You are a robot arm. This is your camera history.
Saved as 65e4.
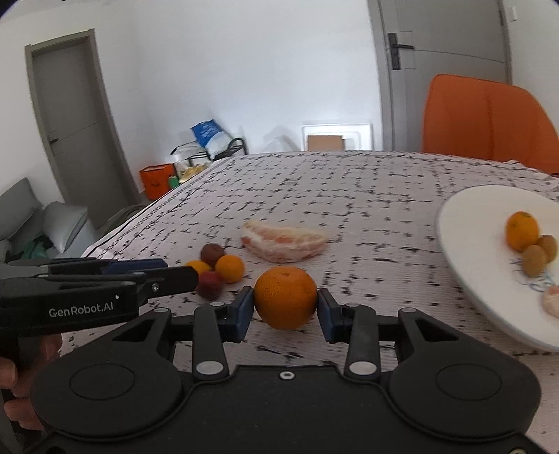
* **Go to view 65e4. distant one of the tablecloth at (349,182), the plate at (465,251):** The tablecloth.
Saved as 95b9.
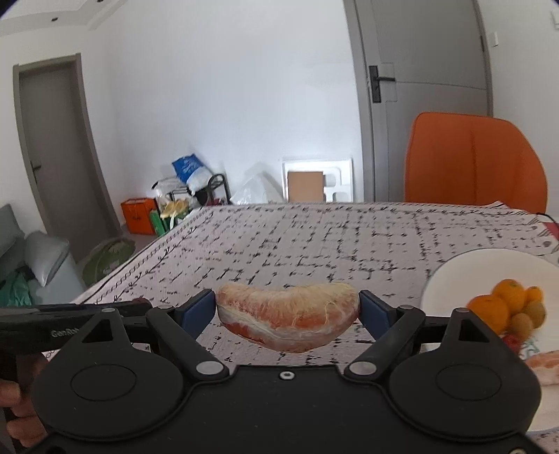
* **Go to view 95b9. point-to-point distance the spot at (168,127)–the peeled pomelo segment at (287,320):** 84 inches.
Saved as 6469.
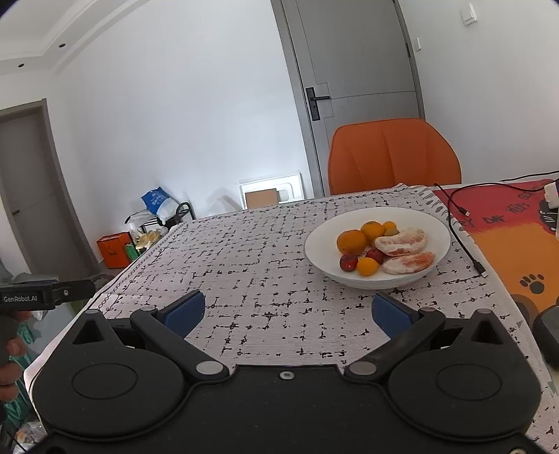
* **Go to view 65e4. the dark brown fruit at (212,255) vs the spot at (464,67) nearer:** The dark brown fruit at (212,255).
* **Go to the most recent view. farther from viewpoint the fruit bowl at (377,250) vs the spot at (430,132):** The spot at (430,132).
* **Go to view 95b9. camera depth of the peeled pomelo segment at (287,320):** 4 inches.
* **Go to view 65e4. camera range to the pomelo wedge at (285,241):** 9 inches.
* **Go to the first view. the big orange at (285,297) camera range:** 5 inches.
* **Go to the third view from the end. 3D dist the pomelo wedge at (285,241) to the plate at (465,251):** 6 inches.
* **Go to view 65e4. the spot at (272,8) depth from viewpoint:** 48 inches.
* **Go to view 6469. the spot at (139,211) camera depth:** 83 inches.
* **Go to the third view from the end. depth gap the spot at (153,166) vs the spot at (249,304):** 84 inches.
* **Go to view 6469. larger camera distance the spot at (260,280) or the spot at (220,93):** The spot at (220,93).
